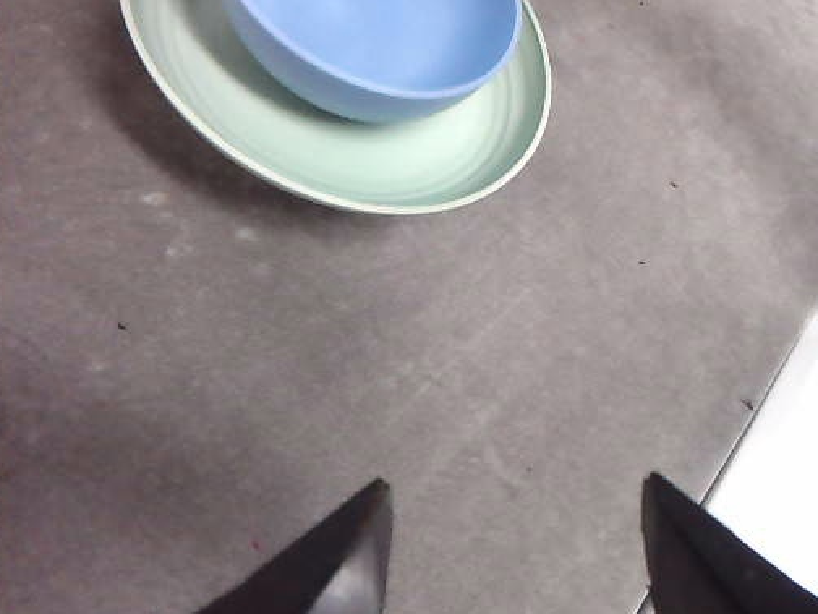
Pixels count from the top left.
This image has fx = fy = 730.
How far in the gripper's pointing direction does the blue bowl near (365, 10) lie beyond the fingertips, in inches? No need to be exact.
13 inches.
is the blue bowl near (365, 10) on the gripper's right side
No.
